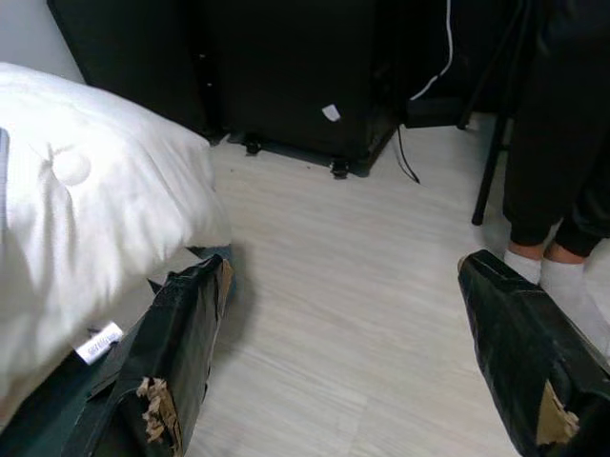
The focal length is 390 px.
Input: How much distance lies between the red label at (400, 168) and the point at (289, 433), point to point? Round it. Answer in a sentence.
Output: I don't see a red label.
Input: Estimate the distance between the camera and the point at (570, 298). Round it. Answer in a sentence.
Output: It's 27 in away.
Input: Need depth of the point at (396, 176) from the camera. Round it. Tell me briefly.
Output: Roughly 41 in from the viewpoint.
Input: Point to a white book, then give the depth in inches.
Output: I can't spot any white book.
